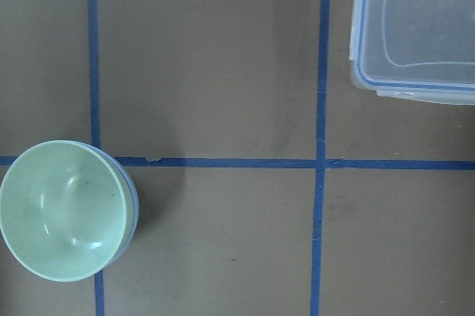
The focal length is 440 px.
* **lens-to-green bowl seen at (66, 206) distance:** 483 millimeters
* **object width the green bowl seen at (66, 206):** 137 millimeters
